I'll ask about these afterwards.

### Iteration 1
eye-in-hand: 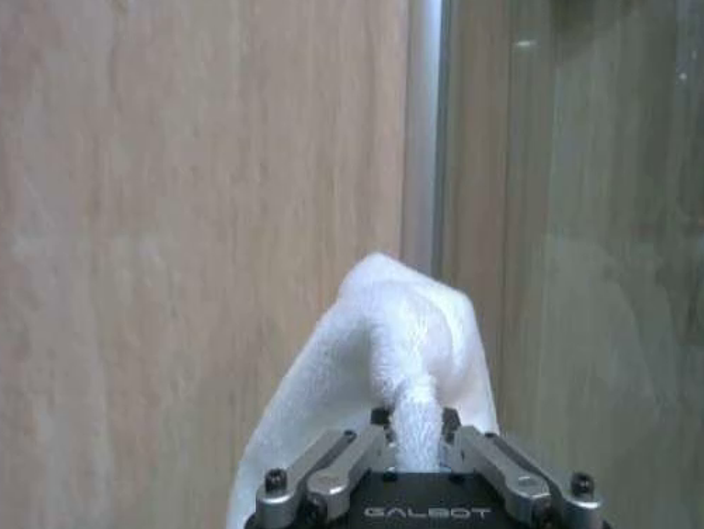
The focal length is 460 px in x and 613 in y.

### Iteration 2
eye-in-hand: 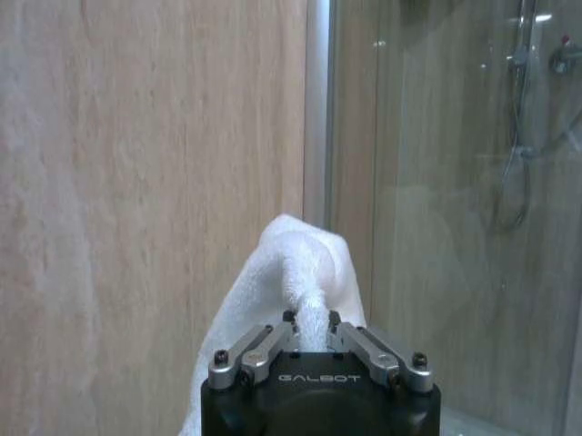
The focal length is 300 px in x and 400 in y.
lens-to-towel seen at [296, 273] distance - 189 millimetres
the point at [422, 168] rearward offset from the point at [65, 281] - 229 millimetres
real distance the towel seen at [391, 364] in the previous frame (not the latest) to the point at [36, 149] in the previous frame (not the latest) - 199 millimetres
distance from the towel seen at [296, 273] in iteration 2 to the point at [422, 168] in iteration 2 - 337 millimetres
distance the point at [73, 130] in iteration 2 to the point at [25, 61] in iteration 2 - 39 millimetres
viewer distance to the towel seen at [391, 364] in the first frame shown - 183 millimetres
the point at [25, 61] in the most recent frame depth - 197 millimetres
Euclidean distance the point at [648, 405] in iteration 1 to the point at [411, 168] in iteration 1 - 310 millimetres
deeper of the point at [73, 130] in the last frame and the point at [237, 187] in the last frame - The point at [237, 187] in the last frame
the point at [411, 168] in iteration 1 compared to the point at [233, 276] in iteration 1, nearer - The point at [233, 276] in iteration 1
